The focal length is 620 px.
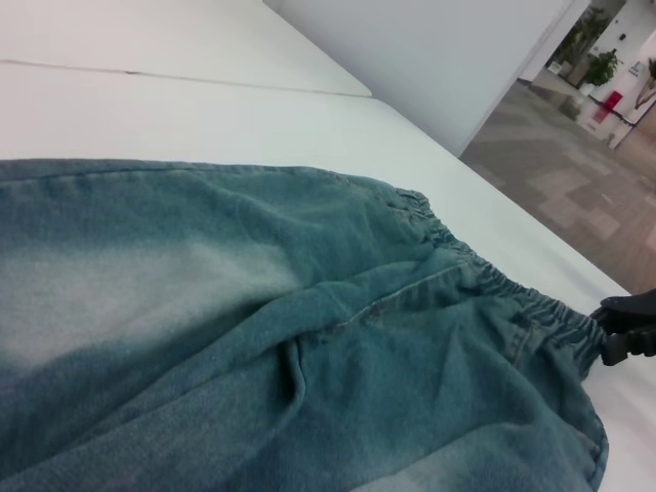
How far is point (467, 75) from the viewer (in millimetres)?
924

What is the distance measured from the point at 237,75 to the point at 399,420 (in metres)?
0.45

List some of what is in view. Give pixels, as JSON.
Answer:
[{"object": "hallway floor", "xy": [574, 175]}]

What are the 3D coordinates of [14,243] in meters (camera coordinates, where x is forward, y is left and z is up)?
(0.305, 0.148, 0.003)

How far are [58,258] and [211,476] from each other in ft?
0.46

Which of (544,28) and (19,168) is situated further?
(544,28)

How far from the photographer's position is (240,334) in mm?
295

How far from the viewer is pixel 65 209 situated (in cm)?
34.3

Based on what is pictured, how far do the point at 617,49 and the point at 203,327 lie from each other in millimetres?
6548

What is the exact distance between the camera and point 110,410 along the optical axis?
253 millimetres

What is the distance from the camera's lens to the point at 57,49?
0.49 metres

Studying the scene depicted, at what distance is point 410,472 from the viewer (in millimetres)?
315

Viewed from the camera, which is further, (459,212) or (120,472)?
(459,212)

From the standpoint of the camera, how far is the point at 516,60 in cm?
89.1

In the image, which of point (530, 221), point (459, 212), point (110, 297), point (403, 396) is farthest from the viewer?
point (530, 221)

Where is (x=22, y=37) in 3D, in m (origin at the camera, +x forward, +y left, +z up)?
(0.480, 0.228, 0.162)

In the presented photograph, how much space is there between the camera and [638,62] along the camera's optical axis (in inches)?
229.73

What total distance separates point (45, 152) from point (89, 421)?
199 millimetres
